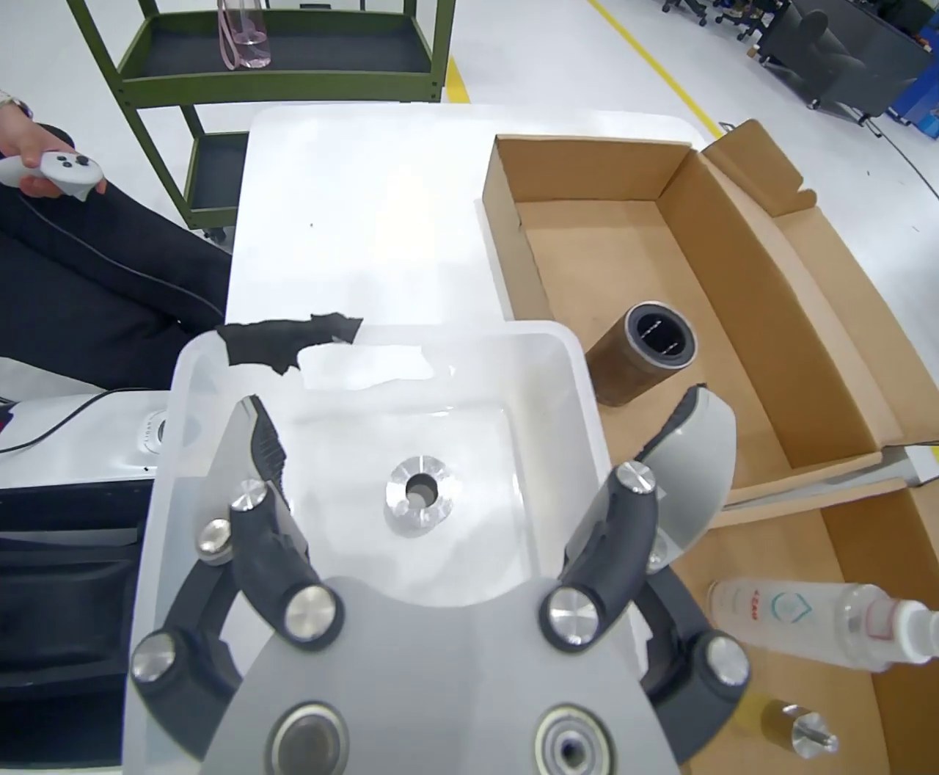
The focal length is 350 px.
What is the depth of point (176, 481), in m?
0.143
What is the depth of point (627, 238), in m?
0.356
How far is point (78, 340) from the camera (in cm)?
46.1
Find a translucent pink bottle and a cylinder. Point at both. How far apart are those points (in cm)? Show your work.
Translucent pink bottle: pixel (243, 28), depth: about 69.1 cm
Cylinder: pixel (643, 356), depth: about 21.5 cm
Offset across the image: about 92.8 cm
Depth offset = 69.1 - 21.5 = 47.6 cm
Total distance = sqrt(offset across the image^2 + depth offset^2) = sqrt(92.8^2 + 47.6^2) = 104.3 cm
